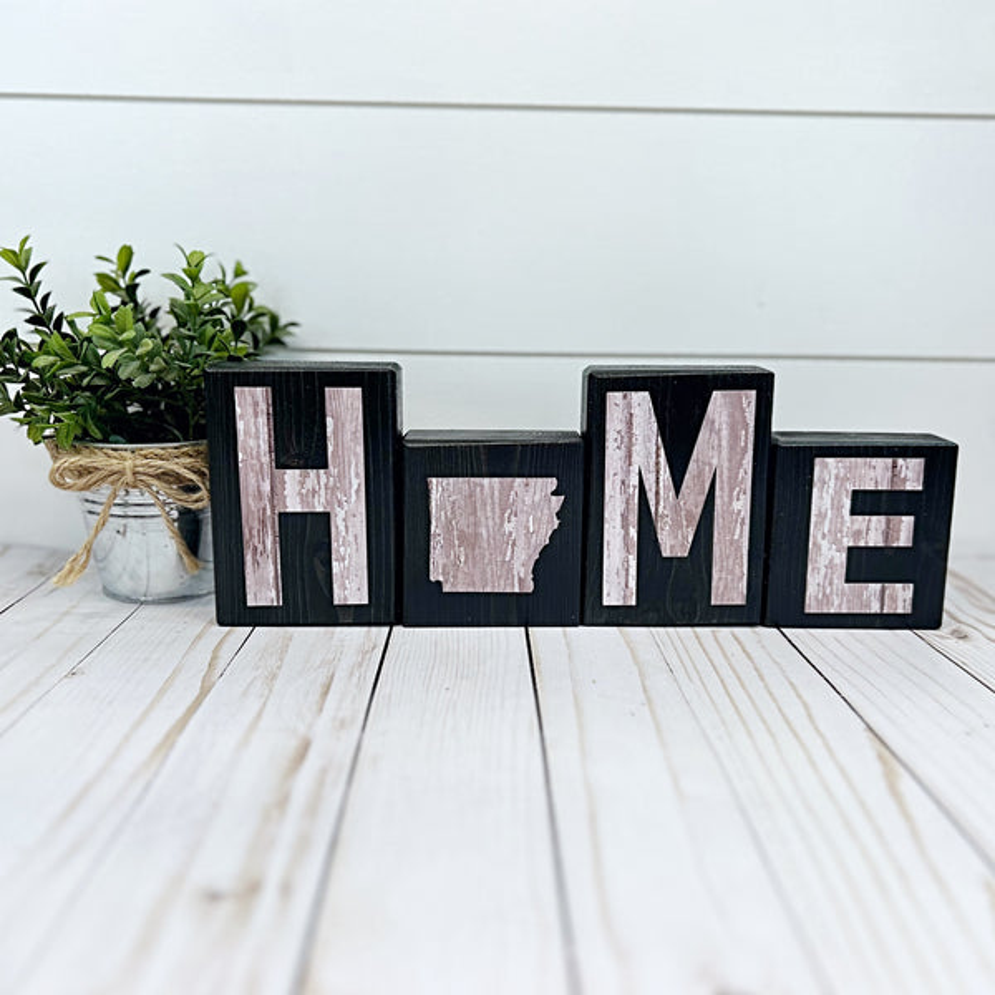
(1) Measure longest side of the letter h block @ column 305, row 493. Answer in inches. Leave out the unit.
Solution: 5.1
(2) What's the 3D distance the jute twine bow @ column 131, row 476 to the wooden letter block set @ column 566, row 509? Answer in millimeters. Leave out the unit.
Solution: 220
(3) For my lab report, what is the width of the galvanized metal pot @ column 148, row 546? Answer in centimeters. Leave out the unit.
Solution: 8.5
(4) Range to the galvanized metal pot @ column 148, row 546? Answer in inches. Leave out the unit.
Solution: 30.9
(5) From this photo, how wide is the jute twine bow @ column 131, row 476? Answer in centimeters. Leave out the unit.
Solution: 7.6
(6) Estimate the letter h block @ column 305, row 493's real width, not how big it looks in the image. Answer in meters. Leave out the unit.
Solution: 0.090
